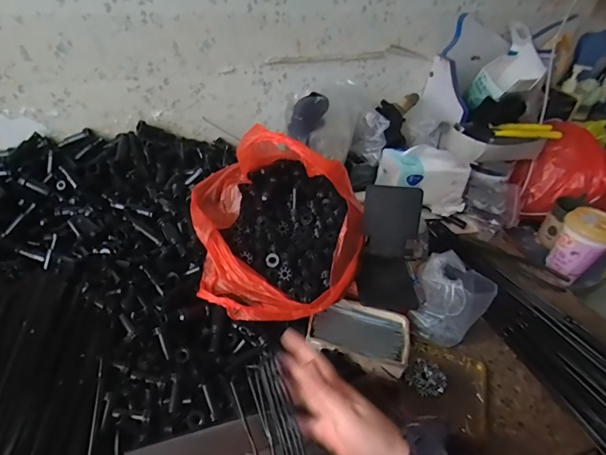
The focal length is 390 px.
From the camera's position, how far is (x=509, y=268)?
0.71 meters

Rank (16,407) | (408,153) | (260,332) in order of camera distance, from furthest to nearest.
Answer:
(408,153), (260,332), (16,407)

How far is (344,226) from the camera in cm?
51.8

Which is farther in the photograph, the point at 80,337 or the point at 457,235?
the point at 457,235

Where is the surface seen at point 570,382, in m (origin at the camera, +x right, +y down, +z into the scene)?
(0.335, 0.195, 0.513)

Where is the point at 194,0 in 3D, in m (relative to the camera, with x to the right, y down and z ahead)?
(-0.173, -0.359, 0.609)

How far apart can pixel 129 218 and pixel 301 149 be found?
0.26 meters

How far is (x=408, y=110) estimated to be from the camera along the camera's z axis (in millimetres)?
817

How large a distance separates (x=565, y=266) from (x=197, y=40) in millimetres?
767

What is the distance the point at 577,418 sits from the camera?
1.603 feet

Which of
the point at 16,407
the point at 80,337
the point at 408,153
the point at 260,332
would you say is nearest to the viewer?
the point at 16,407

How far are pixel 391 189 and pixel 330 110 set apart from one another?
24.1 cm

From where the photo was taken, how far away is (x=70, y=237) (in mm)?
528

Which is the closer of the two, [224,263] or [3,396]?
[3,396]

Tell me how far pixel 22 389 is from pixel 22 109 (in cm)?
45.7

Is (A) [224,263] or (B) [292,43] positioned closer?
(A) [224,263]

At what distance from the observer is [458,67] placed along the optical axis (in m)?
0.88

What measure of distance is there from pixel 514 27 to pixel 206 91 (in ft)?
2.12

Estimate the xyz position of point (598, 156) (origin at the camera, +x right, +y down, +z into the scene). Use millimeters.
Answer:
(615, -149, 855)

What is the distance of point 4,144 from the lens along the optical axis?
24.27 inches

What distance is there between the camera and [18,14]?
53.3 centimetres

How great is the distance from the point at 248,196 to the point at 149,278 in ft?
0.61

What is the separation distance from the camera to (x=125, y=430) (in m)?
0.38
